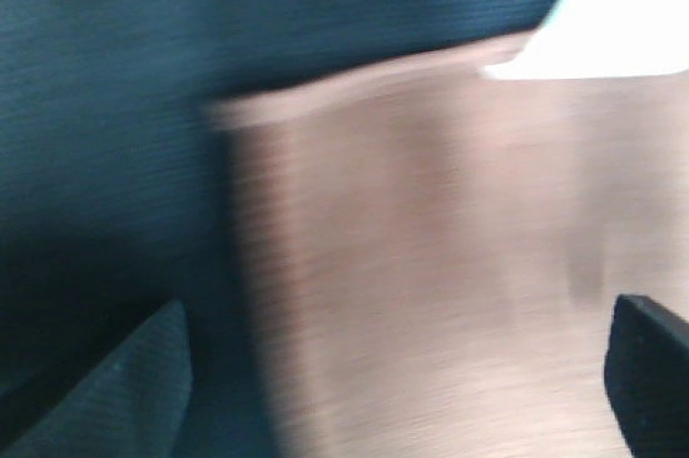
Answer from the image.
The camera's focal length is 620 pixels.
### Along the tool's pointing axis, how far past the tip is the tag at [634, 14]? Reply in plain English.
Along where the gripper points, the separation between its tips and the tag at [634, 14] is 2.1 cm.

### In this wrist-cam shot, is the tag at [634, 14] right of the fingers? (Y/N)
Y

